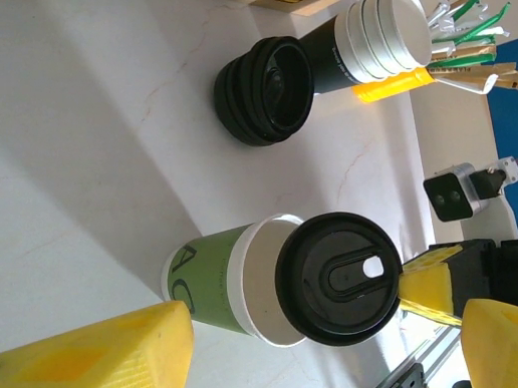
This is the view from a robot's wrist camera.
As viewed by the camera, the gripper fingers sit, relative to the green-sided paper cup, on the right.
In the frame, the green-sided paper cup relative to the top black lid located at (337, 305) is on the left.
